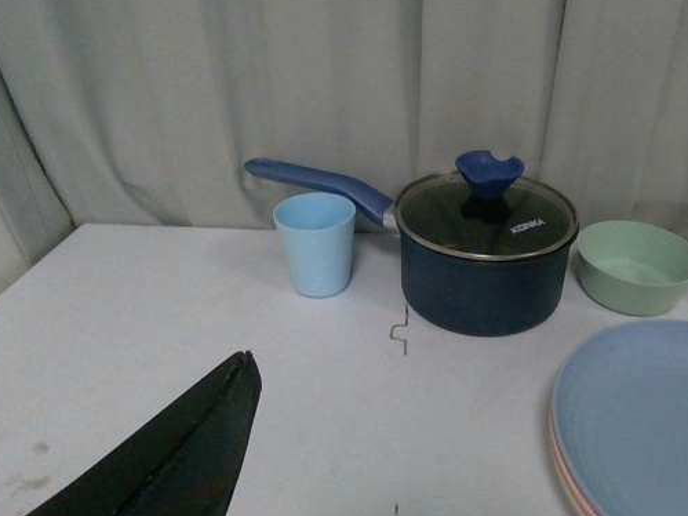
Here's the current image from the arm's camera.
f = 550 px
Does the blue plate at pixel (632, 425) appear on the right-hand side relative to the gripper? Yes
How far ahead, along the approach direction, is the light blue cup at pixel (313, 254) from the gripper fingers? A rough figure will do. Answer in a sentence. That'd be 35 cm.
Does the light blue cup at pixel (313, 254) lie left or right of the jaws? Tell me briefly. Left, no doubt.
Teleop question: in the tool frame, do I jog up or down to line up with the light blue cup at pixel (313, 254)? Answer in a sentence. It's down in the gripper's frame.
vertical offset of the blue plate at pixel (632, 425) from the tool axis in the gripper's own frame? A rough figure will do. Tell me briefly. 25 cm down in the tool frame.
